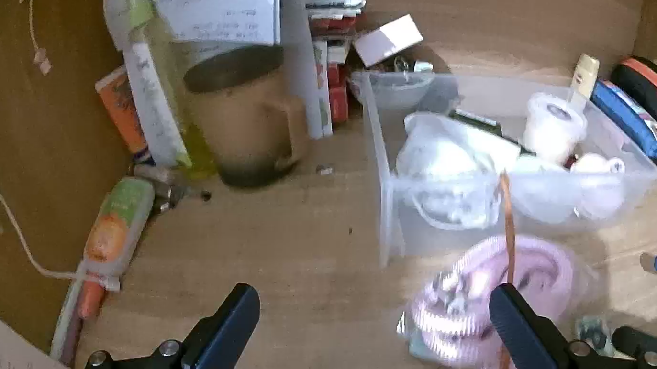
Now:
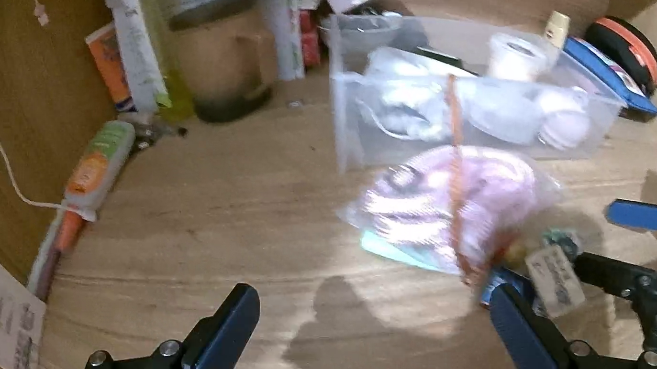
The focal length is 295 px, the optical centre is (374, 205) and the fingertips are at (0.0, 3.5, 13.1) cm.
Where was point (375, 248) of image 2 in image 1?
[422, 357]
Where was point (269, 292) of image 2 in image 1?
out of view
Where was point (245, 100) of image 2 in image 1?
[275, 170]
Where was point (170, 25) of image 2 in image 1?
[188, 84]
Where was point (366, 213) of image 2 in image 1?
[414, 326]
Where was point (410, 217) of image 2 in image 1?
[459, 336]
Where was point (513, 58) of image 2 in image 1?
[552, 124]
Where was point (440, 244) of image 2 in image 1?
[486, 364]
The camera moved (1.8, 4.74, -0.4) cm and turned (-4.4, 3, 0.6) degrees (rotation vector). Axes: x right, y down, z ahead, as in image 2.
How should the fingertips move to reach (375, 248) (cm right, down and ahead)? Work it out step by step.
In image 1: (422, 357)
Lens distortion: too large to triangulate
Depth ≈ 16.0 cm
Right of the camera = (x - centre x) · depth / focal length = (375 - 374) · 16.0 / 295 = 0.1 cm
Down from the camera = (y - centre y) · depth / focal length = (248 - 205) · 16.0 / 295 = 2.3 cm
From the fingertips = (right, down, depth) - fingertips = (0.1, 2.3, 16.0) - (0.0, 3.5, 13.1) = (0.1, -1.2, 2.9) cm
Between the fingers? no
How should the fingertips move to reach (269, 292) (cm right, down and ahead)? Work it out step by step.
In image 1: out of view, so can't triangulate
Depth ≈ 15.0 cm
Right of the camera ≈ -5.8 cm
Down from the camera ≈ 4.8 cm
From the fingertips = (right, down, depth) - fingertips = (-5.8, 4.8, 15.0) - (0.0, 3.5, 13.1) = (-5.8, 1.3, 1.9) cm
Between the fingers? no
